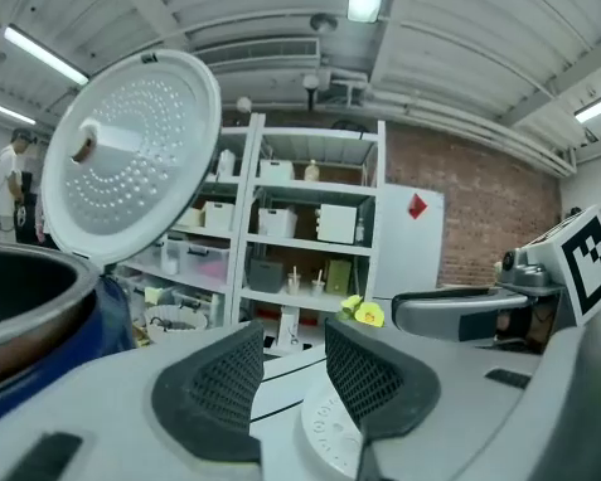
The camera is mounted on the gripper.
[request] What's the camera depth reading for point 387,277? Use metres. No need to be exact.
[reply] 1.3 m
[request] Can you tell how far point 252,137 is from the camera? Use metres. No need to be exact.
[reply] 1.3 m
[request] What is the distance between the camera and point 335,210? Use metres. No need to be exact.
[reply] 1.3 m
